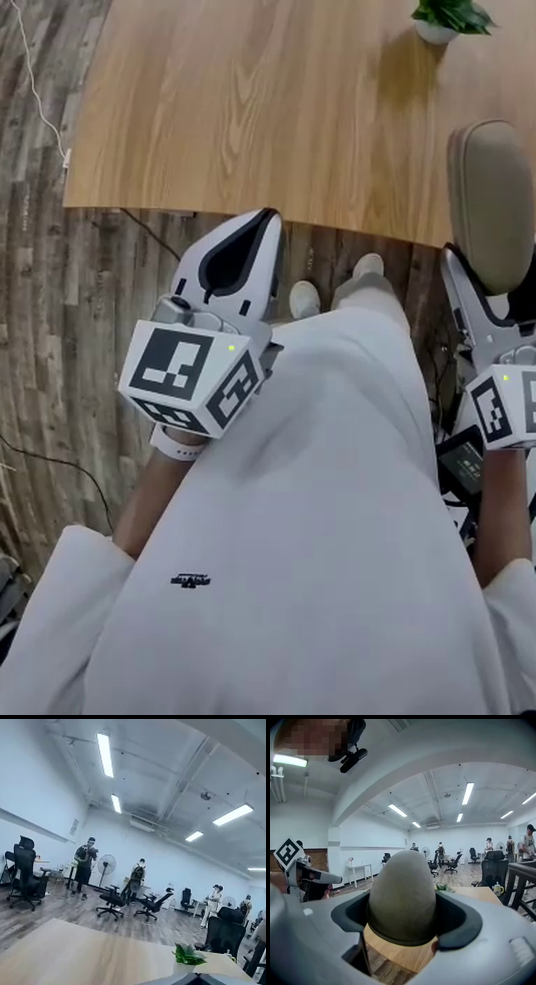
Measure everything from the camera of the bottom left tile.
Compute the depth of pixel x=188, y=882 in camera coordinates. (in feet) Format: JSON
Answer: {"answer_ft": 18.9}
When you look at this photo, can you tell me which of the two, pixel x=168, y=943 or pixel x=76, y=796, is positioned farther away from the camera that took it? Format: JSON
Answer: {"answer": "pixel x=76, y=796"}
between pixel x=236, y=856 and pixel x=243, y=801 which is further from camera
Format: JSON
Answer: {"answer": "pixel x=236, y=856"}
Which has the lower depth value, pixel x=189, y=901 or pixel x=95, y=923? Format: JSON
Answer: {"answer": "pixel x=95, y=923"}
